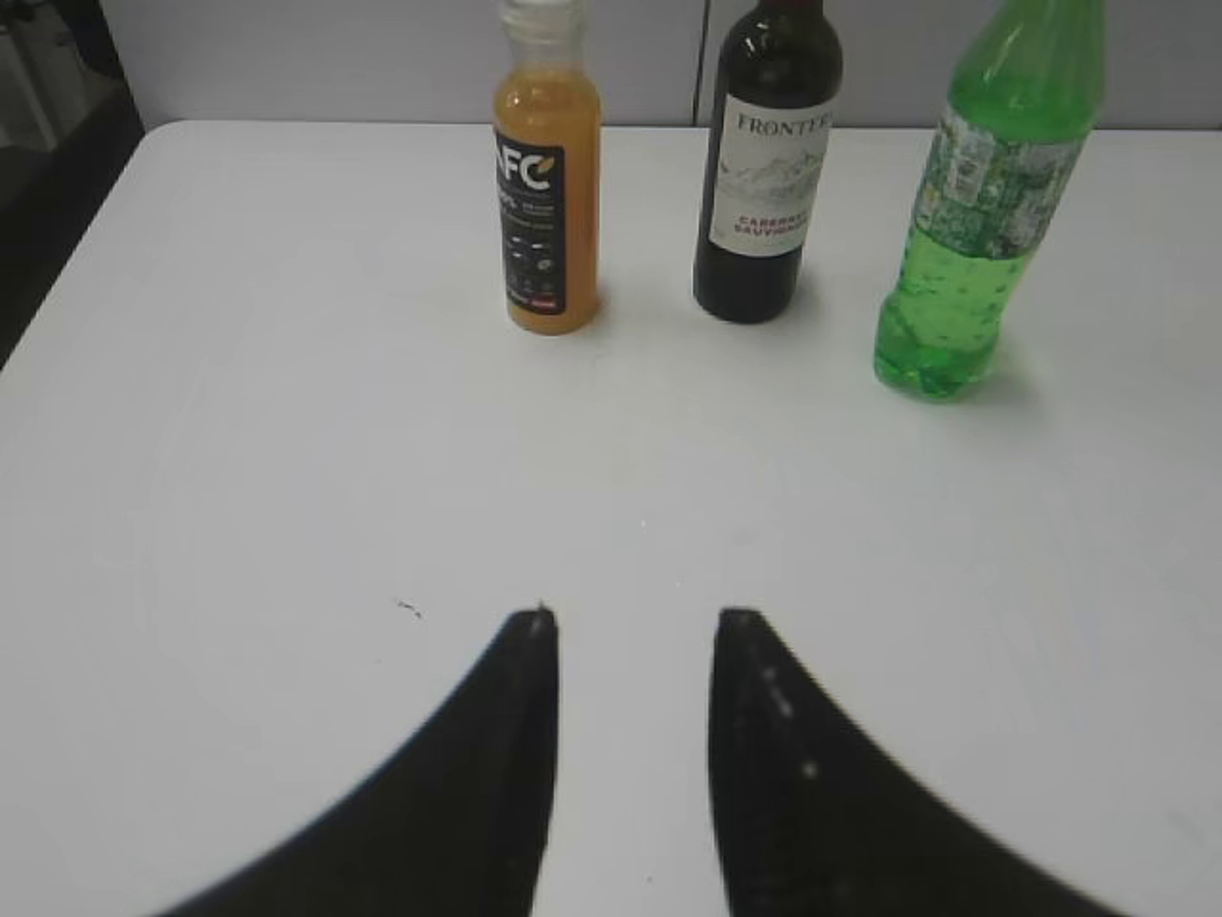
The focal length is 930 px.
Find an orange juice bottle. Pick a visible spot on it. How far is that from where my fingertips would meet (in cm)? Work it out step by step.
Where the fingertips would meet: at (634, 686), depth ~ 12.0 cm
Orange juice bottle: at (548, 113), depth ~ 43.9 cm
Ahead = object depth - fingertip depth = 43.9 - 12.0 = 31.9 cm
Right of the fingertips ~ -3.4 cm
Down from the fingertips ~ -18.2 cm
Total distance = sqrt(ahead**2 + right**2 + down**2) = sqrt(31.9**2 + (-3.4)**2 + (-18.2)**2) = 36.9 cm
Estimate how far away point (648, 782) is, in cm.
35.7
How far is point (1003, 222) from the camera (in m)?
0.415
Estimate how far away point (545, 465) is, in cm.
46.5
